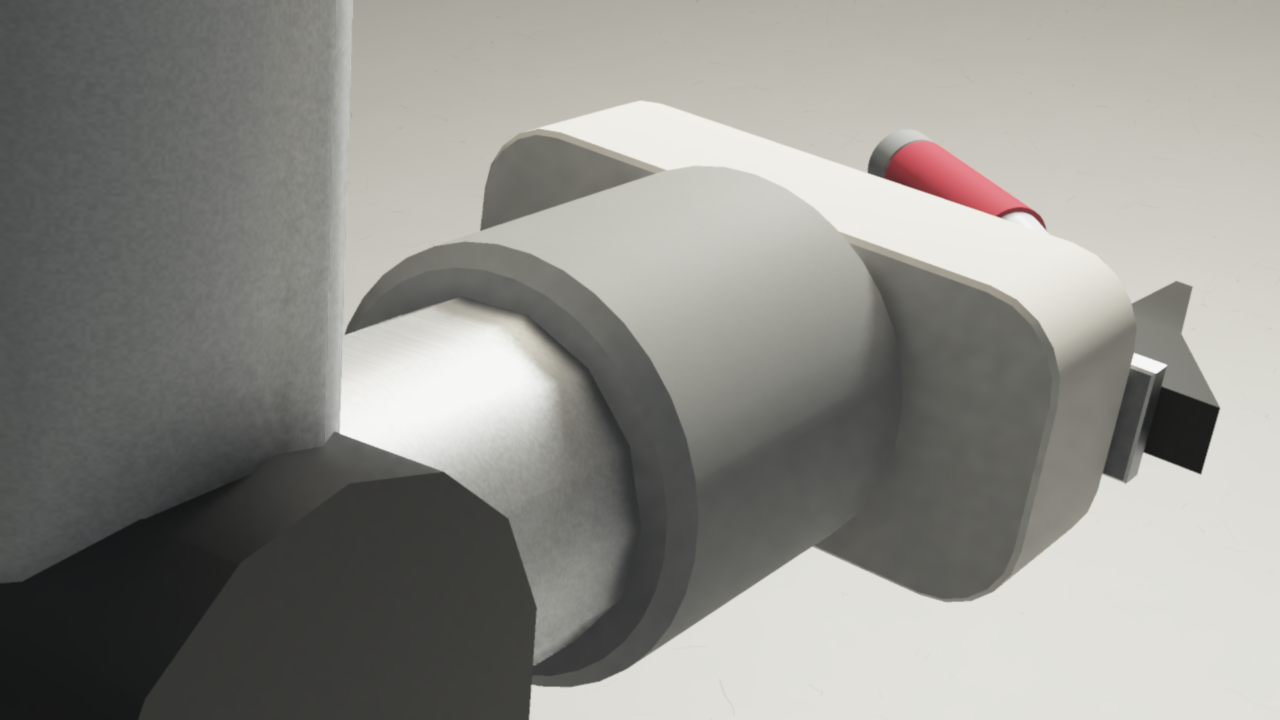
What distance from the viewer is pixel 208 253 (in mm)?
185

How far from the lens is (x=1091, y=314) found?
30.8 centimetres

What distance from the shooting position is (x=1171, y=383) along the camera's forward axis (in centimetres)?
33.0

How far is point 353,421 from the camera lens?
0.234m

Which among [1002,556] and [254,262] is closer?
[254,262]

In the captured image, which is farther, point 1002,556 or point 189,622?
point 1002,556

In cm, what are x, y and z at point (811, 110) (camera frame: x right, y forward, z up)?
(11.7, 135.3, 17.1)

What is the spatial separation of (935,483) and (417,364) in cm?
10.0

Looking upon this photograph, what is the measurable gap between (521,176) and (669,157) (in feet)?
0.091

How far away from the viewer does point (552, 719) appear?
820 mm

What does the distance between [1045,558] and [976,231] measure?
0.604 metres

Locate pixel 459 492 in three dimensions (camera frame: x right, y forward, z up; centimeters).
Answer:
(-1.9, 21.0, -1.4)

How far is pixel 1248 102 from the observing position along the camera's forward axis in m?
1.332

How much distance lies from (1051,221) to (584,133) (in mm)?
892

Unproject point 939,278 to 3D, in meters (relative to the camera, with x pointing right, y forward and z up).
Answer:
(0.046, 0.303, 0.012)

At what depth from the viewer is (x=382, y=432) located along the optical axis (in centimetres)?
23.5

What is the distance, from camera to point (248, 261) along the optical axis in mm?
188

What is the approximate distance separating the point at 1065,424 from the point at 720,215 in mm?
63

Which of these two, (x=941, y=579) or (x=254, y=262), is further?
(x=941, y=579)

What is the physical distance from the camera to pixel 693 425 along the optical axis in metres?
0.262

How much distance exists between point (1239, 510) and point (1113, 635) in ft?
0.387
